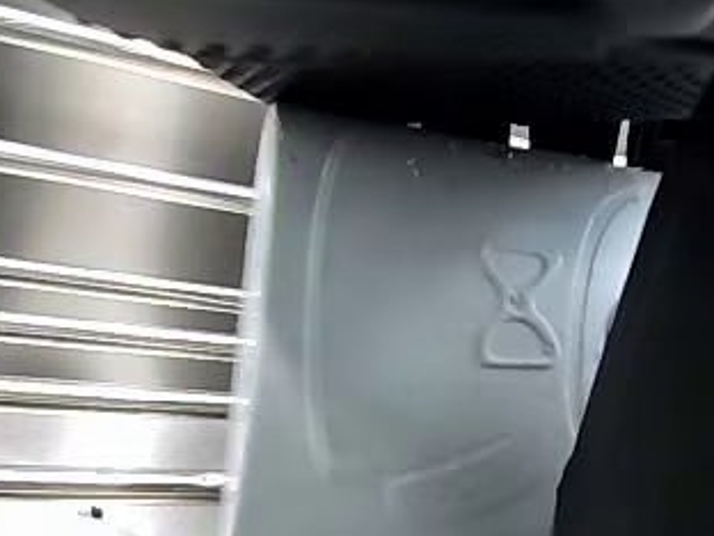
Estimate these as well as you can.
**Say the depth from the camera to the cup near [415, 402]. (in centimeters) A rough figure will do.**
around 7 centimeters

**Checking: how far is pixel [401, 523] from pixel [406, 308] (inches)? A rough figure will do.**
around 1 inch

